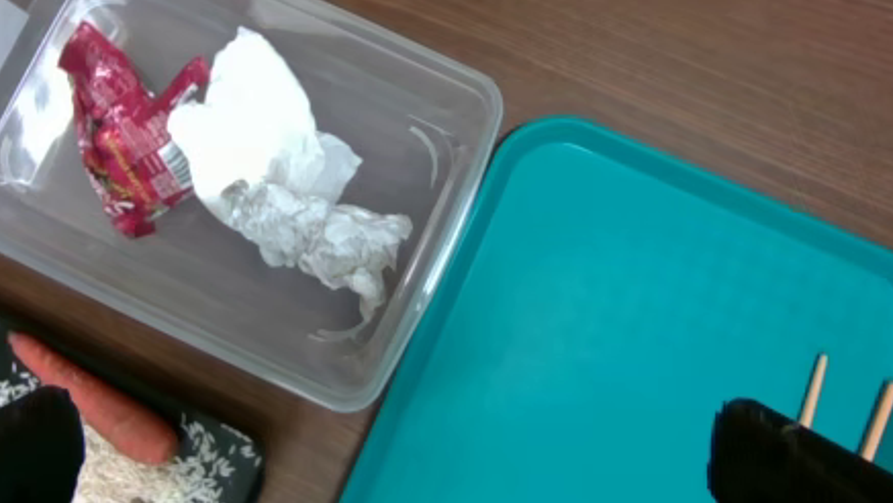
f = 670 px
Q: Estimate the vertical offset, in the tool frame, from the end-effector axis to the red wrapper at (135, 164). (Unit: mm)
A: Down 93 millimeters.
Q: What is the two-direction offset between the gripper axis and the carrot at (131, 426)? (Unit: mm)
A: Left 161 millimeters, down 231 millimeters.
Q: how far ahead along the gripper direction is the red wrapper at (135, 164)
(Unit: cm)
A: 30.2 centimeters.
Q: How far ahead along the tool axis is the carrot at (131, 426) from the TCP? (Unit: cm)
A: 22.4 centimeters.
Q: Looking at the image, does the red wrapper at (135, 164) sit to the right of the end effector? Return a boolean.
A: False
